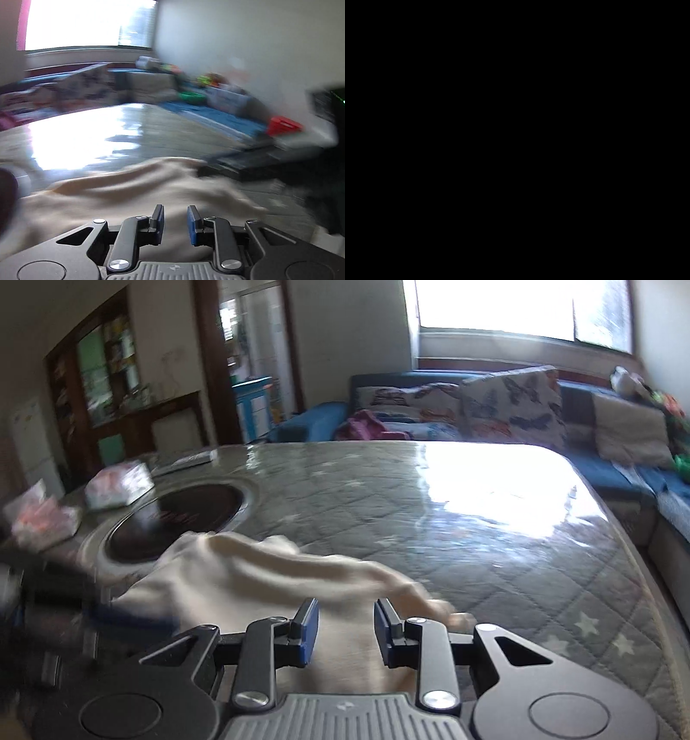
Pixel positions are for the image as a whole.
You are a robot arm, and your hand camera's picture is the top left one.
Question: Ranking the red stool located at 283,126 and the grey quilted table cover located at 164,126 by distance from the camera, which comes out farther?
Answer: The red stool.

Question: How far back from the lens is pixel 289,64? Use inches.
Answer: 64.3 in.

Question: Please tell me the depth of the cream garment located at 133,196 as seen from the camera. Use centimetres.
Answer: 21.1 cm.

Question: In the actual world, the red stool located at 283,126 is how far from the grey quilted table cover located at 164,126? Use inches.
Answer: 56.6 in.

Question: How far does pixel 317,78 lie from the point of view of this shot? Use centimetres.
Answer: 144.4 cm.

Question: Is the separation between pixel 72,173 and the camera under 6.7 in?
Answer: Nope.

